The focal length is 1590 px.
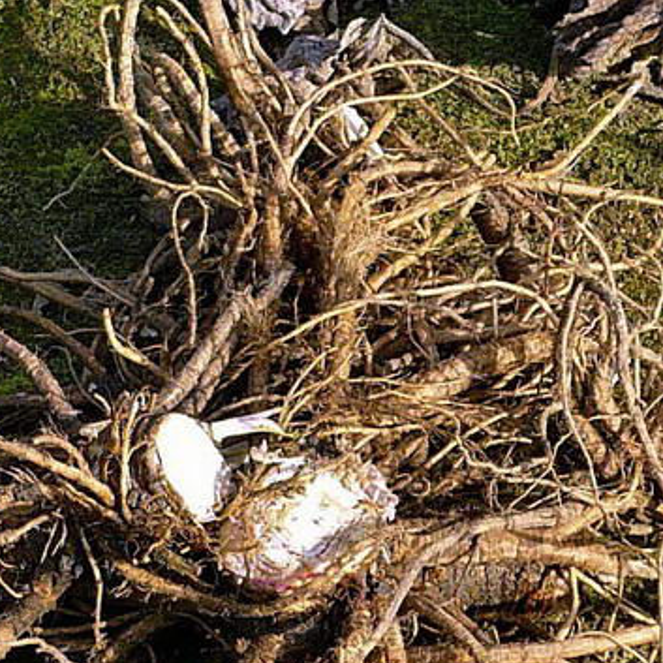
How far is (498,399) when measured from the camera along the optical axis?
97.6 inches

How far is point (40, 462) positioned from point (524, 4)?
1.91m

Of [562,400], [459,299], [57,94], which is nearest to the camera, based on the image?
[562,400]

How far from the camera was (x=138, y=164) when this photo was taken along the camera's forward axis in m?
2.66

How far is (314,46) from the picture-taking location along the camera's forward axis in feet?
11.0

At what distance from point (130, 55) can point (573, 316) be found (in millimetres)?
842

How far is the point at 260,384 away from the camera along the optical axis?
2378 millimetres

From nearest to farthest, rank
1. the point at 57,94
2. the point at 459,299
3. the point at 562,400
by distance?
the point at 562,400 < the point at 459,299 < the point at 57,94

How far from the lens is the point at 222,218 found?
274cm

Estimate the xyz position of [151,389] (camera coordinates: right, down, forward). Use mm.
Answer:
(-266, 86, 2331)

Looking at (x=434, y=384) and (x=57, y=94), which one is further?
(x=57, y=94)

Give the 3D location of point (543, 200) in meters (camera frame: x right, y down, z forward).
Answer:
(0.36, -0.22, 2.73)

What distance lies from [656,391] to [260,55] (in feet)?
2.83

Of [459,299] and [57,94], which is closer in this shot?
[459,299]

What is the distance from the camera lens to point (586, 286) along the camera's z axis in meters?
2.39

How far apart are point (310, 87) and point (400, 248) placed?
21.8 inches

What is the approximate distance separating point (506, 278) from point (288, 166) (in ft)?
1.48

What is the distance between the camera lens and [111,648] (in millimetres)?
2277

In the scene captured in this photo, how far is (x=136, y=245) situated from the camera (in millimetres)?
3099

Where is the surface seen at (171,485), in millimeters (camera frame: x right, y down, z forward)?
(-220, 212, 2178)

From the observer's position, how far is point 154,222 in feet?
10.2

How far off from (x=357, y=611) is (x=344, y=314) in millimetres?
480

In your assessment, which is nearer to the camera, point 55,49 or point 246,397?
point 246,397
